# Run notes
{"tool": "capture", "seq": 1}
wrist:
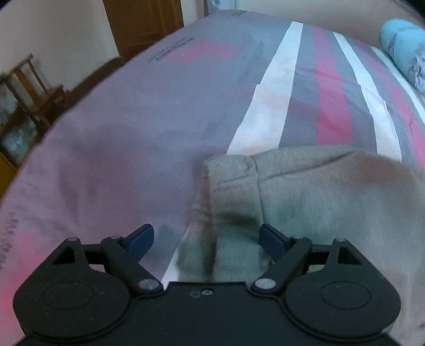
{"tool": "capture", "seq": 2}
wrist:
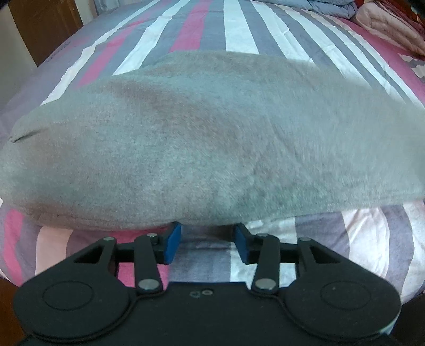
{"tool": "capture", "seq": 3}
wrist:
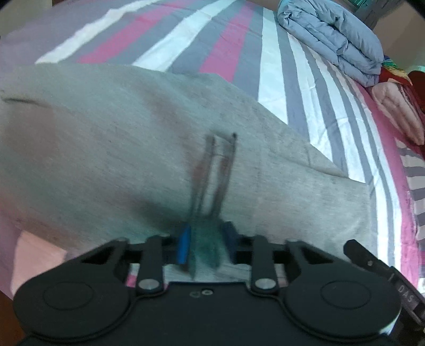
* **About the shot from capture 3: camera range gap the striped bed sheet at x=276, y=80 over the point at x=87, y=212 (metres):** 0.200
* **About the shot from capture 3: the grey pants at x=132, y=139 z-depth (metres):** 0.184
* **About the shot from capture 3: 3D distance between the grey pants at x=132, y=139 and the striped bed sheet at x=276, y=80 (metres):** 0.311
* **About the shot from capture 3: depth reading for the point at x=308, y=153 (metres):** 0.262
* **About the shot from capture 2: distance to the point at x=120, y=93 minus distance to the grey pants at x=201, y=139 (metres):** 0.040
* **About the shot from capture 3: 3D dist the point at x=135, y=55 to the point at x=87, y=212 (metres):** 0.263
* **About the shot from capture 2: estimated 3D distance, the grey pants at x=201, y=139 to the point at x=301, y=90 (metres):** 0.147
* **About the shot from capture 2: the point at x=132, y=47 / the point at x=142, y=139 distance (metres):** 0.315
